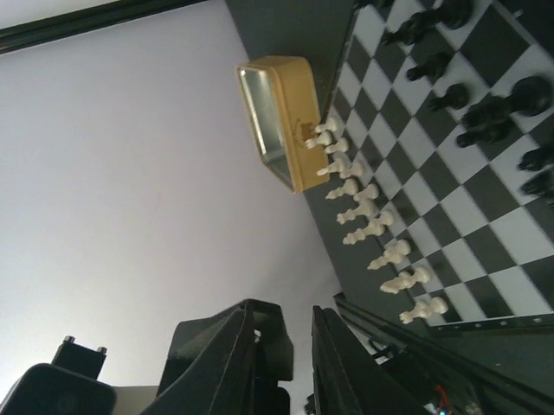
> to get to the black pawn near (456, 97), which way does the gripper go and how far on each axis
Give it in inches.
To get to the black pawn near (456, 97): 4.2 inches right, 1.7 inches up and 5.6 inches forward.
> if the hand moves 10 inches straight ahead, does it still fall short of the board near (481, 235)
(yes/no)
no
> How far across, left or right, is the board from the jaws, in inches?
About 5.6 inches right.
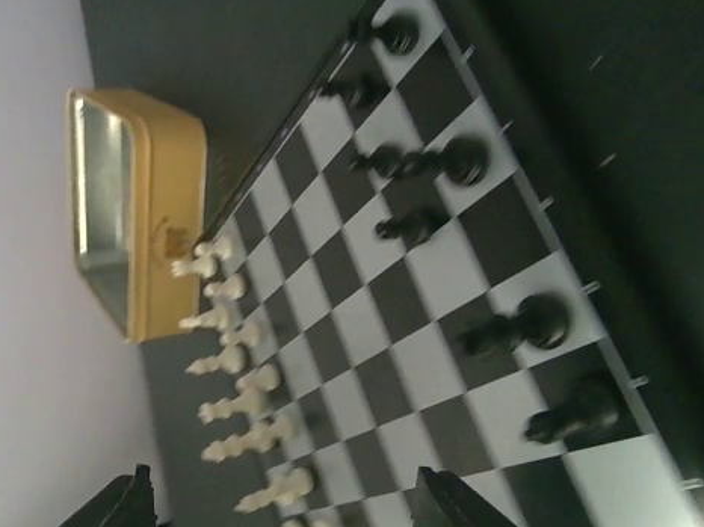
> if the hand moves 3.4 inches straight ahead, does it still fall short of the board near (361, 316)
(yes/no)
yes
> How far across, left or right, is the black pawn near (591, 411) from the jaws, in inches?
About 3.8 inches right.
